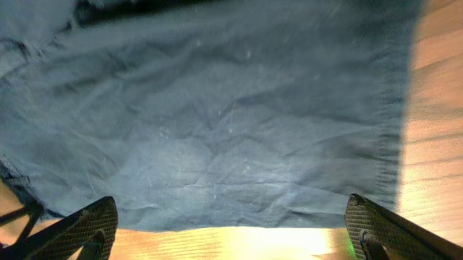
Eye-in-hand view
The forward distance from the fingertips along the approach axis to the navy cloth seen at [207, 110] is 11.6 cm.
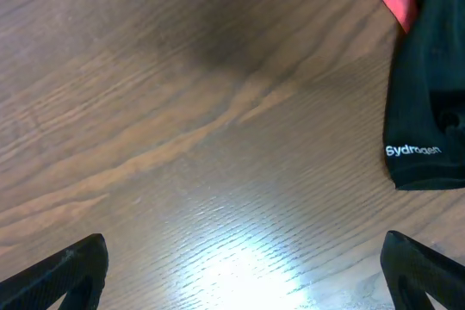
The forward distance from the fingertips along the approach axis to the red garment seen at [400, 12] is 20.4 cm.
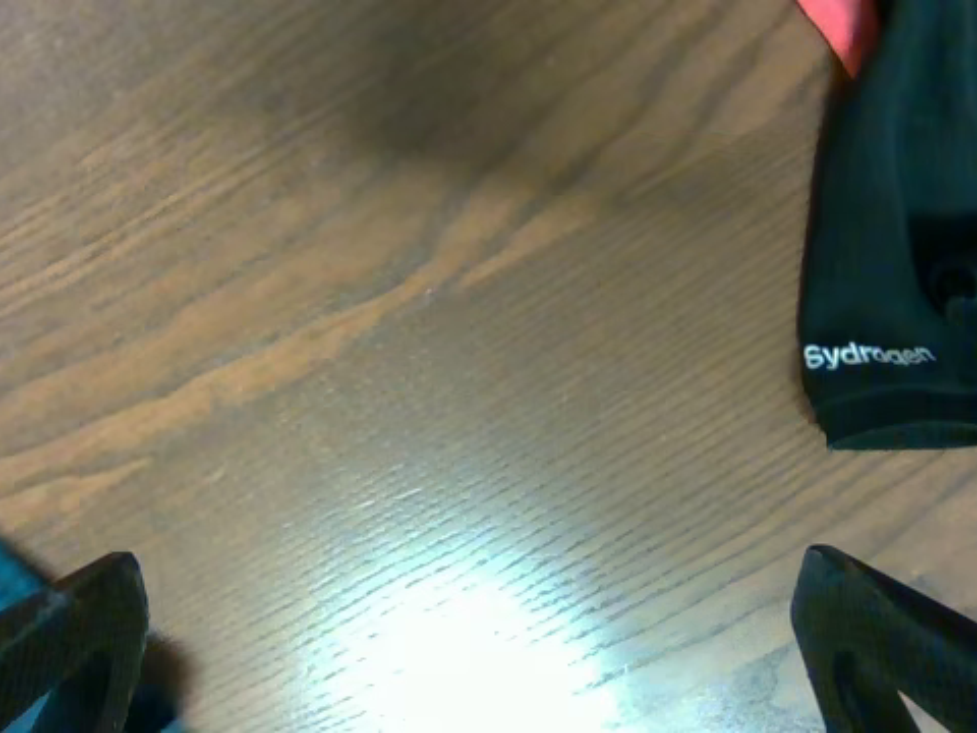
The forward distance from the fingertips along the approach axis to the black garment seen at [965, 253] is 15.1 cm.
